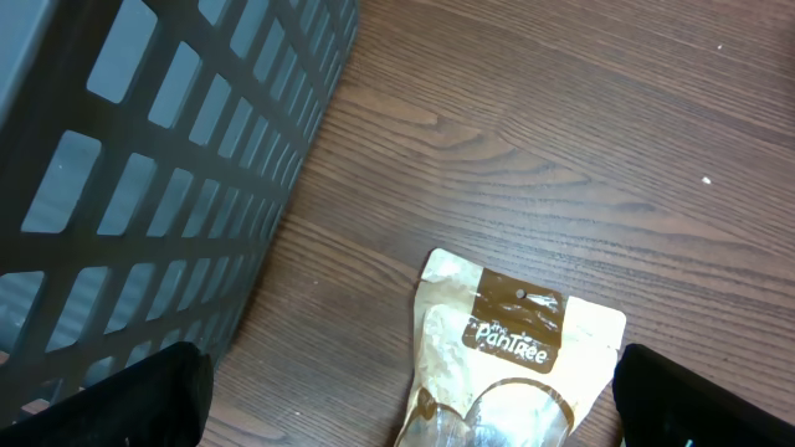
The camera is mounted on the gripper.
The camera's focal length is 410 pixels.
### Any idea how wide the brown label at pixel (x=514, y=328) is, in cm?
6.9 centimeters

